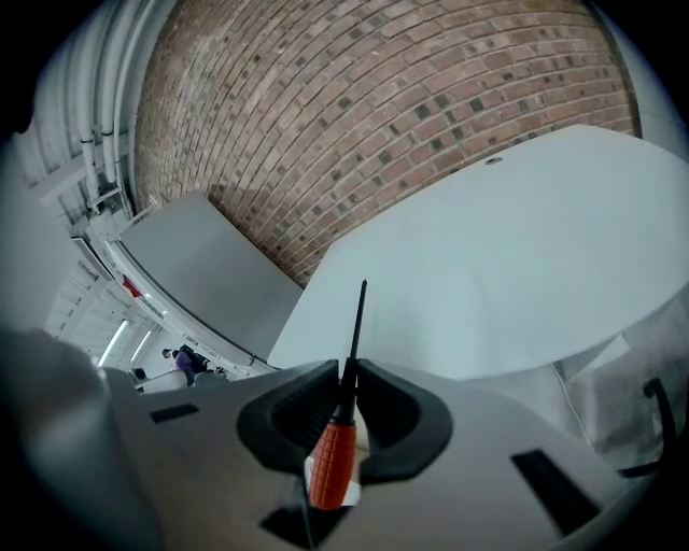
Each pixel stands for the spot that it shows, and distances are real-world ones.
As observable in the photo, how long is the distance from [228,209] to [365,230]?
32.31 inches

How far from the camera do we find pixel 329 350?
295mm

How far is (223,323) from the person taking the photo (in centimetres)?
60.4

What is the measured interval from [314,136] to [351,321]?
2.131ft

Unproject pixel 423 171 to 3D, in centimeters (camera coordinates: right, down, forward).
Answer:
(27.1, -39.0, 49.1)

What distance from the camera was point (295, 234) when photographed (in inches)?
32.32

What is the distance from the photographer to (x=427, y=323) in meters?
0.206

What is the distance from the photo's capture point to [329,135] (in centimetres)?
47.0

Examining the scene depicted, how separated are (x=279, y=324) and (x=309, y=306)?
0.450 meters

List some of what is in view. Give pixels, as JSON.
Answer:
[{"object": "screwdriver", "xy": [337, 457]}]

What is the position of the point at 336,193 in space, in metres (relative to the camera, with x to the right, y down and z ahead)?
(-0.049, -0.361, 0.627)

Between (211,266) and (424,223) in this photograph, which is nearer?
(424,223)

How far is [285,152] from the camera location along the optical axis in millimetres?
536

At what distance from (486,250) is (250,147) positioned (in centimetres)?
89.9

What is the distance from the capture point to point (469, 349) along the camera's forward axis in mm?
148

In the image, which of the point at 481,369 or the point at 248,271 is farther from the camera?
the point at 248,271

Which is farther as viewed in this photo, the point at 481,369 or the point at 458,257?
the point at 458,257

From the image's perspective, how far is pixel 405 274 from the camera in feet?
1.000
